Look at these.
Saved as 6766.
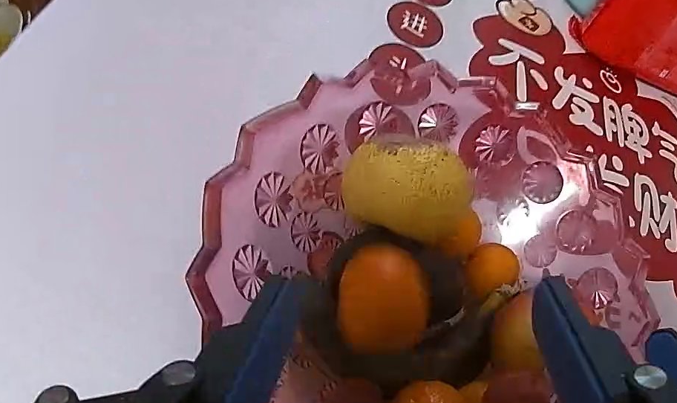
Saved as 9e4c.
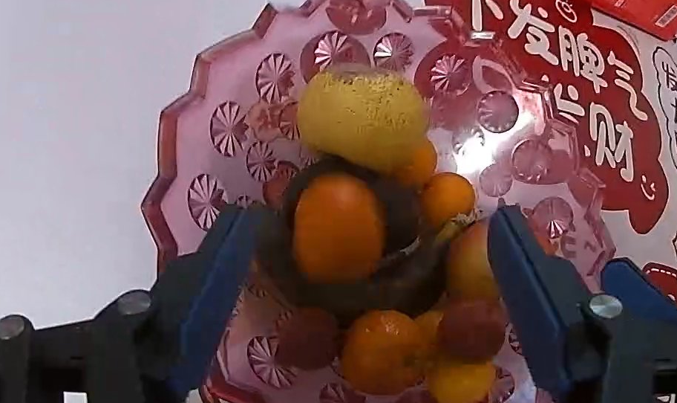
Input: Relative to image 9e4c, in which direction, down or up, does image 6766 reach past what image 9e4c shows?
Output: Up
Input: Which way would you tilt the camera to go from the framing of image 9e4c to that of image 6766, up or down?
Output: Up
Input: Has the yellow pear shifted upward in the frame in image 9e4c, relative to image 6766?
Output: Yes
